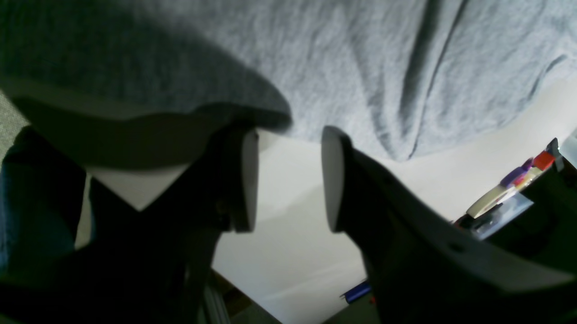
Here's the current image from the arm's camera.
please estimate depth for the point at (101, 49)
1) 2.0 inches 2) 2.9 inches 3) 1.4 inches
2)
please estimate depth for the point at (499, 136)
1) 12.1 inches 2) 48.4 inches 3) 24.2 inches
1)
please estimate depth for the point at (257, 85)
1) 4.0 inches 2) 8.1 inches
1)
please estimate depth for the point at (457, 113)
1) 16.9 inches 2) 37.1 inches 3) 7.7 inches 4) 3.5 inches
3)
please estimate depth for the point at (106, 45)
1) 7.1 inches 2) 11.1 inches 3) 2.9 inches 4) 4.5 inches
3)
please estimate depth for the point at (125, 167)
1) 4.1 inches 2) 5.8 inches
1)
